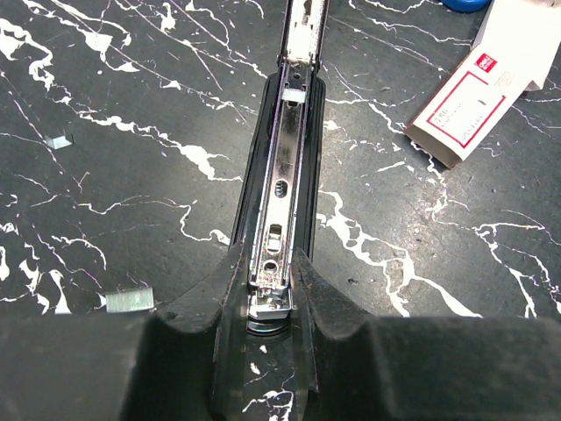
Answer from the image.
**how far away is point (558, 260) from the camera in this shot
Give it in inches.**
About 7.8 inches.

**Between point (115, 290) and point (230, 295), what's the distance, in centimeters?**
About 14.1 centimeters.

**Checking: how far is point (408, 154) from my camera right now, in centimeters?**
About 21.0 centimeters.

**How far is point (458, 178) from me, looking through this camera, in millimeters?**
About 207 millimeters.

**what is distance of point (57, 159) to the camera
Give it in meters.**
About 0.216 meters.

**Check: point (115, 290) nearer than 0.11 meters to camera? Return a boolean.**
False

